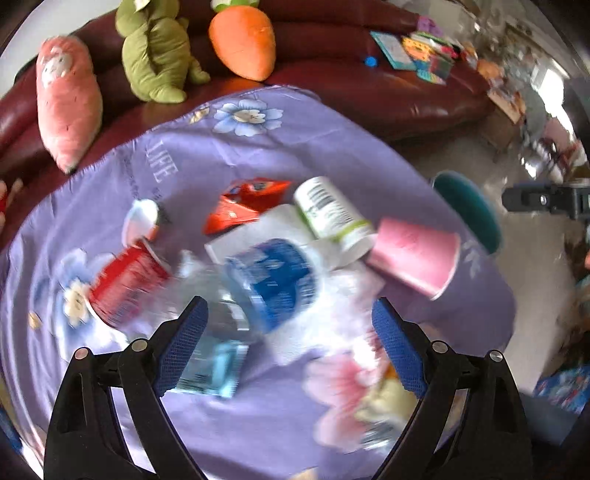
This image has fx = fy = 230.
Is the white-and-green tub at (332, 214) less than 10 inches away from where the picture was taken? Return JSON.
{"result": true}

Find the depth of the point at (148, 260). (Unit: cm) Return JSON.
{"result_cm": 17.7}

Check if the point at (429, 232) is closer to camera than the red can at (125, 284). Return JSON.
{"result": false}

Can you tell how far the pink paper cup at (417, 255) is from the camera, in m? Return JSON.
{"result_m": 0.187}

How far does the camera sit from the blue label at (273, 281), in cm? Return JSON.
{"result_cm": 14.3}

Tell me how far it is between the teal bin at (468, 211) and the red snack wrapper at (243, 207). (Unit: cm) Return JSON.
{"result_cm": 57.7}

